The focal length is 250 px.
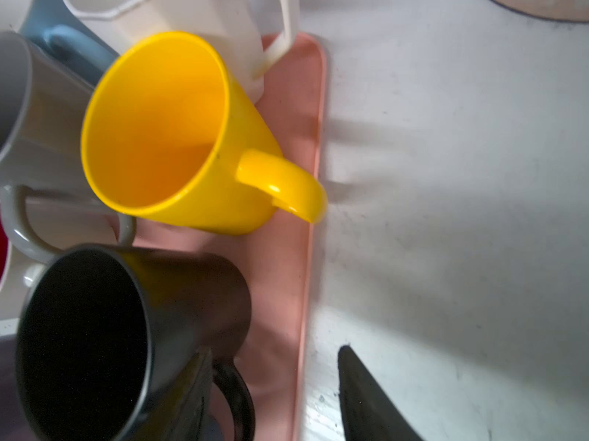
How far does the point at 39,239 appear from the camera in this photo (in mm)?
120

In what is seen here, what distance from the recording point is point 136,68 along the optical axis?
116mm

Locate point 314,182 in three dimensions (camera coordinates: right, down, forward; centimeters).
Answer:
(0.8, -1.5, 10.6)

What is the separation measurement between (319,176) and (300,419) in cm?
15.5

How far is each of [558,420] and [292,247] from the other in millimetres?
161

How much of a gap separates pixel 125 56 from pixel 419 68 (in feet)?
0.607

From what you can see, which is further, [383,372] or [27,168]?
[383,372]

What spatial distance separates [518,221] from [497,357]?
7.3cm

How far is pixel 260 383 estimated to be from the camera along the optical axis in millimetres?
171

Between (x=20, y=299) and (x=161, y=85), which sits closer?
(x=161, y=85)

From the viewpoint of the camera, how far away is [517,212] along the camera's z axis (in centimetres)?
15.6

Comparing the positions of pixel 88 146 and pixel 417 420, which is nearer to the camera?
pixel 88 146

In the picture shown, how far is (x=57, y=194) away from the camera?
13.2cm

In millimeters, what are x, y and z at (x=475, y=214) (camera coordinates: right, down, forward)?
(109, -4, 161)

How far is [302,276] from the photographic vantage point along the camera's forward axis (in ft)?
0.571

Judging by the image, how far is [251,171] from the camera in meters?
0.103

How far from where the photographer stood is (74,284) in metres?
0.116
